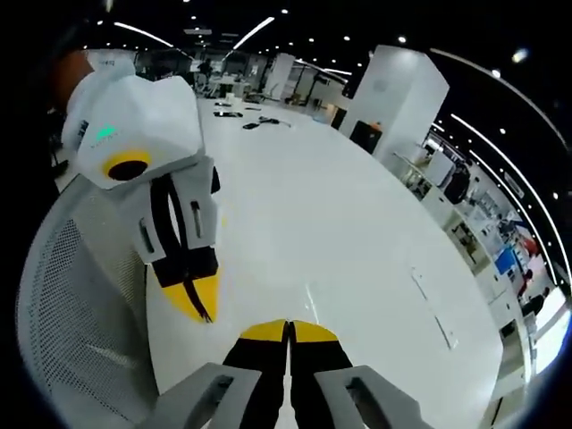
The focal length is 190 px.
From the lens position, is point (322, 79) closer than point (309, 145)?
No

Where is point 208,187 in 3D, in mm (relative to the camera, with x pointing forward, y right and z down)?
(123, -55, -30)

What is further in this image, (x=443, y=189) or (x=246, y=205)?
(x=443, y=189)

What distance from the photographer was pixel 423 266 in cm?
47.0

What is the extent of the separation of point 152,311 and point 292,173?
51.9cm

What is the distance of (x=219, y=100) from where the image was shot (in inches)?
45.68

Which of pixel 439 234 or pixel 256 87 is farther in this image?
pixel 256 87

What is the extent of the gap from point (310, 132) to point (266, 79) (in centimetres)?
521.2

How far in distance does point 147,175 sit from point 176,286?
0.091 m

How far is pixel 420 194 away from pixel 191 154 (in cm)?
350.5

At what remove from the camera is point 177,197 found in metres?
0.119

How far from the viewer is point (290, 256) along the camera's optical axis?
1.126 ft

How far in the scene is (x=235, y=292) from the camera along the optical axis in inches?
10.30

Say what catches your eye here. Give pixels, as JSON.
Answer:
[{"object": "mesh chair", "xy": [71, 295]}]

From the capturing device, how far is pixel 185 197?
120 millimetres

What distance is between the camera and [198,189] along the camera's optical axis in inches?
4.77

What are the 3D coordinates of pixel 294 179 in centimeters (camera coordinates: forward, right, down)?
(55.4, 2.3, -15.1)

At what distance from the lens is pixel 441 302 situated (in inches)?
15.24
